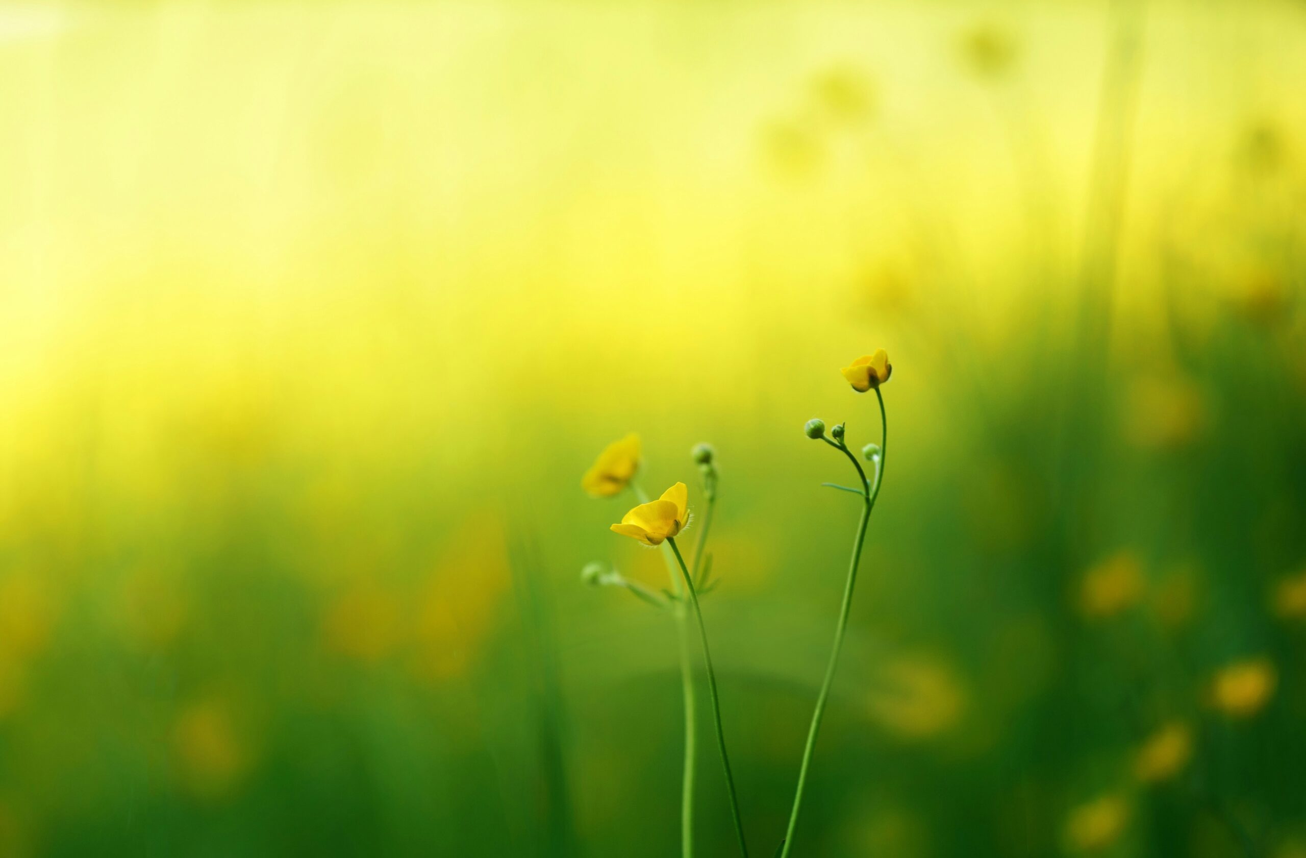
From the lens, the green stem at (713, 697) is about 0.25 m away.
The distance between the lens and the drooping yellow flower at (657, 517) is 0.28 m.
